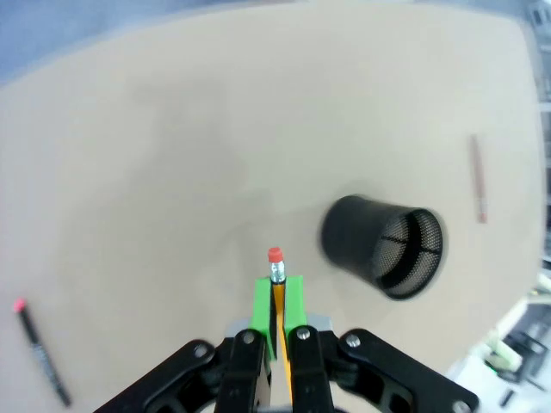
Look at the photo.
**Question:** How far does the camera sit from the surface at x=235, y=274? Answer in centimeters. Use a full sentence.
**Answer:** From the lens, the surface at x=235, y=274 is about 30 centimeters away.

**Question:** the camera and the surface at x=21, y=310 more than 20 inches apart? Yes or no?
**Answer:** No

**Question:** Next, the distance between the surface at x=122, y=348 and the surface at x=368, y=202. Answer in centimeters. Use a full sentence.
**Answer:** The vector from the surface at x=122, y=348 to the surface at x=368, y=202 has a length of 28 centimeters.

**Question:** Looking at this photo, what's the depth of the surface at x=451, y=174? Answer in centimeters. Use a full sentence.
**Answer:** The surface at x=451, y=174 lies at roughly 37 centimeters from the camera.

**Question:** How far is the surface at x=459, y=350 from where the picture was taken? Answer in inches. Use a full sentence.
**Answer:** Along the camera's viewing axis, the surface at x=459, y=350 is 18 inches out.

